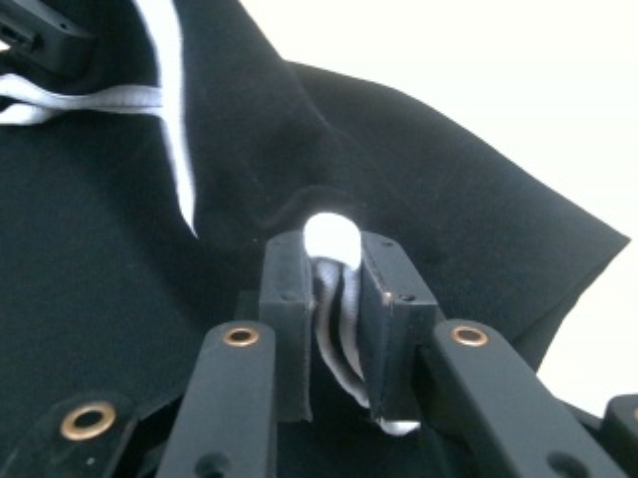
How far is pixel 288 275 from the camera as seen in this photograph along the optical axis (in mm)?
82

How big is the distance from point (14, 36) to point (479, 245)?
20.8 cm

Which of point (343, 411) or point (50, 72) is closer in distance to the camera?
point (343, 411)

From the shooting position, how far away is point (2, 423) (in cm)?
15.3

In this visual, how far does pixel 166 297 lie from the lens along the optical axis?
0.179 metres

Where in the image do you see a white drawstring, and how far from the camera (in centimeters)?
[331,239], 9.7 centimeters

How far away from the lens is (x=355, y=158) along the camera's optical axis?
0.655 ft

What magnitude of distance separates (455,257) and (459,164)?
48 millimetres

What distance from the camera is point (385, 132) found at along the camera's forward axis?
214 mm

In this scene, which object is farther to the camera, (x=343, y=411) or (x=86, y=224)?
(x=86, y=224)

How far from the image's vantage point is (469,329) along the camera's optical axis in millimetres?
74

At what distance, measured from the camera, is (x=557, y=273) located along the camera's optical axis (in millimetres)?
170

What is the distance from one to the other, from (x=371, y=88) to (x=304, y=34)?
0.091 meters

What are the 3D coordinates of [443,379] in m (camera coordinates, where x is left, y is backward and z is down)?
(-0.018, -0.065, 0.021)

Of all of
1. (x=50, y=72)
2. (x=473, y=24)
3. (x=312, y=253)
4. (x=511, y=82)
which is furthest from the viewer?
(x=473, y=24)

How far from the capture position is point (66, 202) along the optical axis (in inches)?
7.83

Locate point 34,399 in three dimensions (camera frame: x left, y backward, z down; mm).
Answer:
(108, -157, 61)

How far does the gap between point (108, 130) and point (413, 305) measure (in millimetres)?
199
